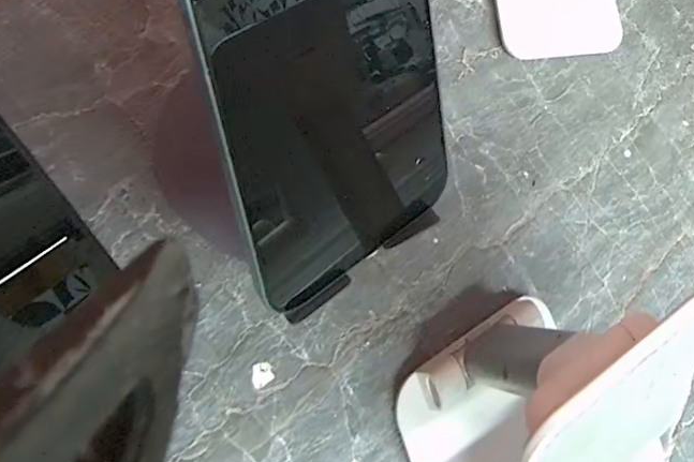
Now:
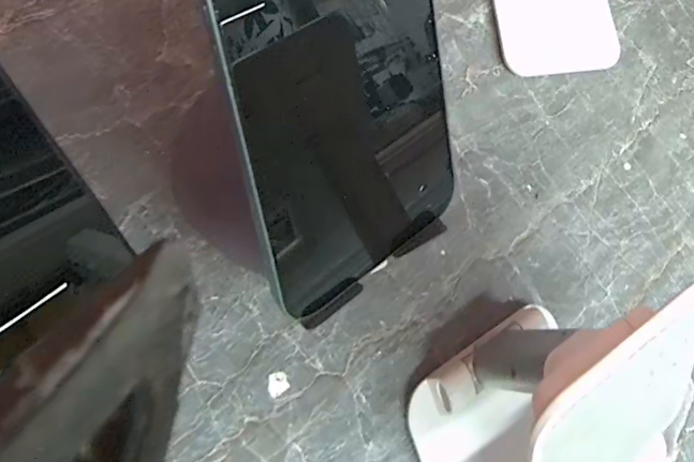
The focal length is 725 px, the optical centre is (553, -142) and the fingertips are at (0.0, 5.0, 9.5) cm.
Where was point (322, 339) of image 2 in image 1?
[308, 329]
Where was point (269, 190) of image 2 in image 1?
[255, 173]
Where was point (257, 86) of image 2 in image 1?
[251, 62]
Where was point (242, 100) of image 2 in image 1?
[224, 82]
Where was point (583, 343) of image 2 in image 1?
[581, 351]
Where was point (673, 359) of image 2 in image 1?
[673, 369]
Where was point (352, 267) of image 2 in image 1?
[342, 254]
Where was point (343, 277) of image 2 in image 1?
[332, 266]
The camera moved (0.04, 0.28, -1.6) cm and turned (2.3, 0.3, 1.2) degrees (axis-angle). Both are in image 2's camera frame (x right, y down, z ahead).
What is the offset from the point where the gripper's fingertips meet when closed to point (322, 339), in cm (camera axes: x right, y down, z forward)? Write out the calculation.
Match in image 1: (308, 329)
Lens distortion: small
With the camera's turn undone = (308, 329) rotated by (-2.3, -0.3, -1.2) degrees = (307, 378)
Parallax in y = 378 − 339 = 39 px
Pixels from centre = 378 − (-142) = 520 px
Depth = (focal length × move down − pixels from centre × move ahead) / parallax = (725 × 0.28 − 520 × (-1.6)) / 39 = (203 − (-832)) / 39 = 1035 / 39 = 26.5 cm
Right of the camera ≈ -8.4 cm
Down from the camera ≈ 16.5 cm
From the fingertips = (right, down, depth) − fingertips = (-8.4, 16.5, 26.5) − (0.0, 5.0, 9.5) = (-8.4, 11.5, 17.0) cm
Between the fingers? no
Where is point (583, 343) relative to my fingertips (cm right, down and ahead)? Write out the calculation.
Match in image 1: (581, 351)
Lens distortion: small
With the camera's turn undone = (581, 351) rotated by (-2.3, -0.3, -1.2) degrees = (589, 394)
Parallax in y = 394 − 343 = 51 px
Pixels from centre = 394 − (-142) = 536 px
Depth = (focal length × move down − pixels from centre × move ahead) / parallax = (725 × 0.28 − 536 × (-1.6)) / 51 = (203 − (-857.6)) / 51 = 1060.6 / 51 = 20.8 cm
Right of the camera ≈ 0.9 cm
Down from the camera ≈ 13.1 cm
From the fingertips = (right, down, depth) − fingertips = (0.9, 13.1, 20.8) − (0.0, 5.0, 9.5) = (0.9, 8.1, 11.3) cm
Between the fingers? no
